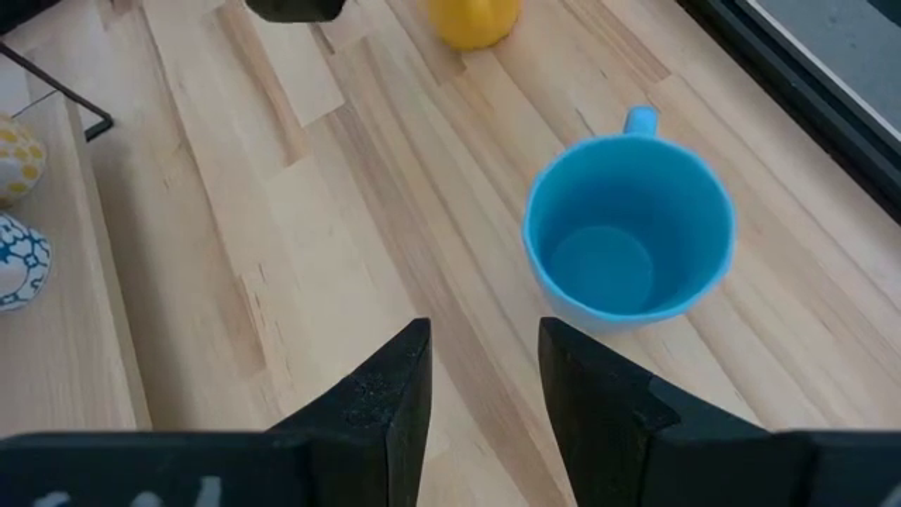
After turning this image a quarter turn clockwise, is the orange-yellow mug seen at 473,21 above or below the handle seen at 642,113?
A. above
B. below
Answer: A
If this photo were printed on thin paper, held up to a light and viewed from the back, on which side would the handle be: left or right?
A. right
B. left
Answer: B
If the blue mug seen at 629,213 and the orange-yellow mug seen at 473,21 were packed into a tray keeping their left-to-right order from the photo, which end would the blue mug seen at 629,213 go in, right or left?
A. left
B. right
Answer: B
